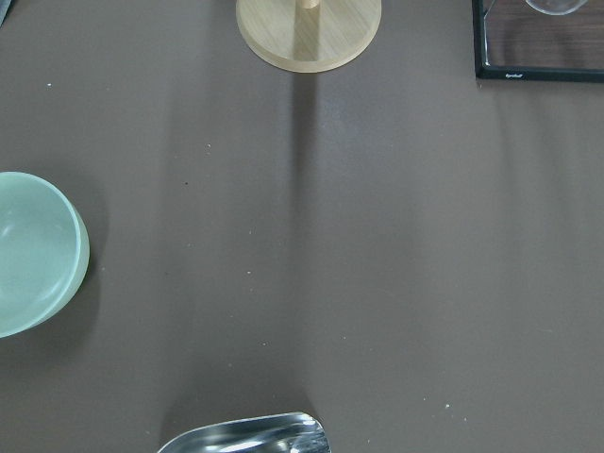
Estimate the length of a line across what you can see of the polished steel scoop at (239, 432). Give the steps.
Actual size ≈ 11.0 cm
Edge pixels: (185, 432), (324, 432)
Size in the image = 324 − 185 = 139 px
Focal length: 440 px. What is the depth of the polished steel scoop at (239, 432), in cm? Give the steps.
Distance = focal length × actual size ÷ size in the image = 440 × 11.0 ÷ 139 = 34.8 cm
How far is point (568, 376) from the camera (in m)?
0.371
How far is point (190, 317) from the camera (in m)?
0.389
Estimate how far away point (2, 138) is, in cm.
43.5
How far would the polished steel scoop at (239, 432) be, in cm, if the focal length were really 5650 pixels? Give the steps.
Distance = focal length × actual size ÷ size in the image = 5650 × 11.0 ÷ 139 = 447.1 cm
